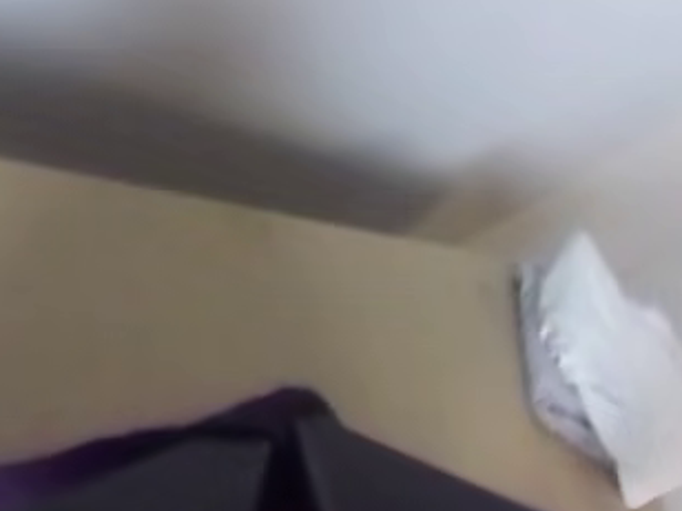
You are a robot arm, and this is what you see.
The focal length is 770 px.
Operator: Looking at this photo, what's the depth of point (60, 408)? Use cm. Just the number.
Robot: 30.7
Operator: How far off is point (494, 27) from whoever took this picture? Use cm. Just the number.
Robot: 75.1
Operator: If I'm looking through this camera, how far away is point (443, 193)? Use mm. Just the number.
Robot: 1117
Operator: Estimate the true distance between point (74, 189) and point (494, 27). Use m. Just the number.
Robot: 0.522
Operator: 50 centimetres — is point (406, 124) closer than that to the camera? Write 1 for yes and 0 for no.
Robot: 0
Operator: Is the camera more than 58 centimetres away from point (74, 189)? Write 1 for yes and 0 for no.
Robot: 0
